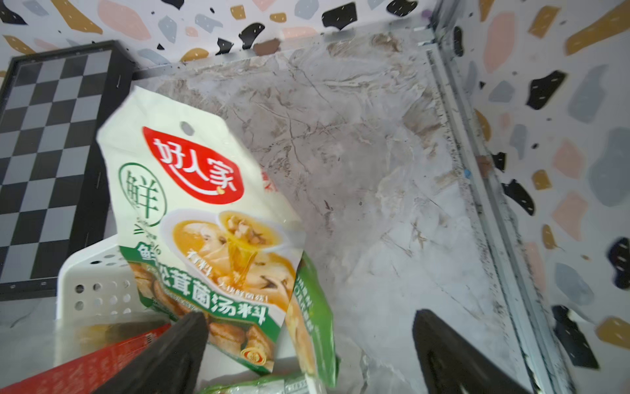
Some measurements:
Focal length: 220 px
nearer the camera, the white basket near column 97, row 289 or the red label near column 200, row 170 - The red label.
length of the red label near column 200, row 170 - 0.076 meters.
